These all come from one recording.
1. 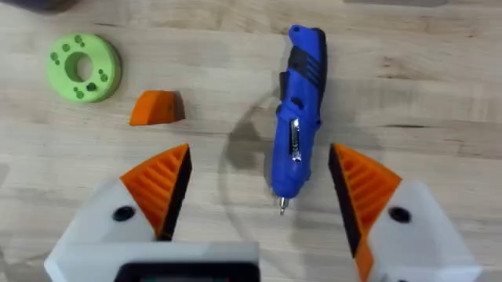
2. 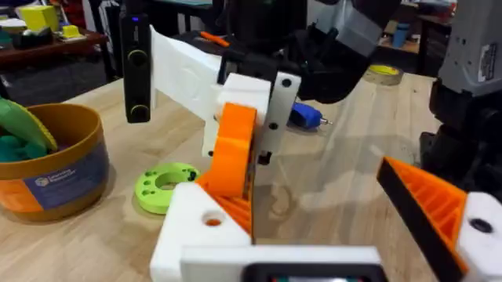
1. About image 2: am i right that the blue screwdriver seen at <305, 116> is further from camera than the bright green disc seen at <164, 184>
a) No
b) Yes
b
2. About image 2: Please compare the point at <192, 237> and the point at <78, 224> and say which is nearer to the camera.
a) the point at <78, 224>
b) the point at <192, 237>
b
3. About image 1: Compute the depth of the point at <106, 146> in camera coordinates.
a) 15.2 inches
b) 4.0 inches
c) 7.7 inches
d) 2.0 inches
a
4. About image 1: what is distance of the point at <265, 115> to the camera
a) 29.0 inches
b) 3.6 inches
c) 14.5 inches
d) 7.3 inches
c
